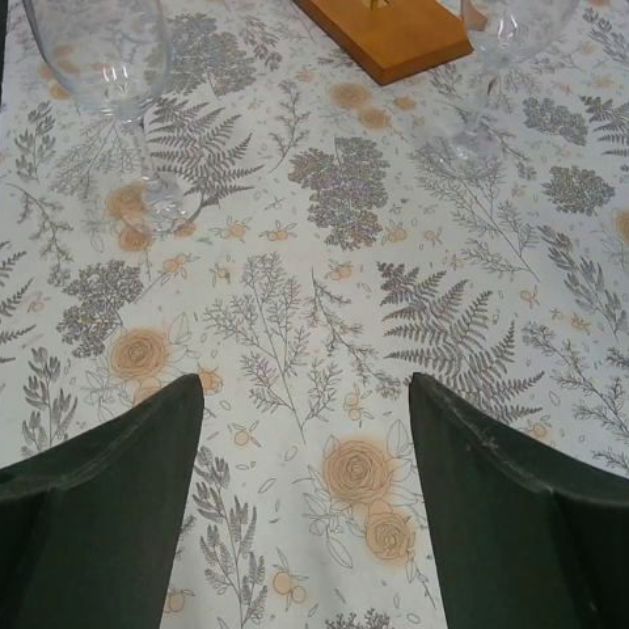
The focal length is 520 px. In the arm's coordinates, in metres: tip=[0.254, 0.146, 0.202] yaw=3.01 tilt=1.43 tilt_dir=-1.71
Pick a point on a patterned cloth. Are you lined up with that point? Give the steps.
Patterned cloth: at (349, 267)
Going straight down, the gripper lands at: (301, 517)
Gap right in the picture ≈ 0.035 m
Gap up in the picture ≈ 0.185 m
Picture right, in the arm's axes = (cos(yaw), sin(yaw)) = (cos(3.01), sin(3.01)) = (-0.991, 0.131)
Picture up, in the arm's axes = (-sin(yaw), cos(yaw)) = (-0.131, -0.991)
Move = gap right × picture right + gap up × picture up = 0.035 × (-0.991, 0.131) + 0.185 × (-0.131, -0.991) = (-0.059, -0.179) m
Target = tip + move = (0.254, 0.146) + (-0.059, -0.179) = (0.195, -0.033) m
Distance to move = √((-0.059)² + (-0.179)²) = 0.188 m
Lined up (within 0.02 m)? 0.188 ≥ 0.02, so no
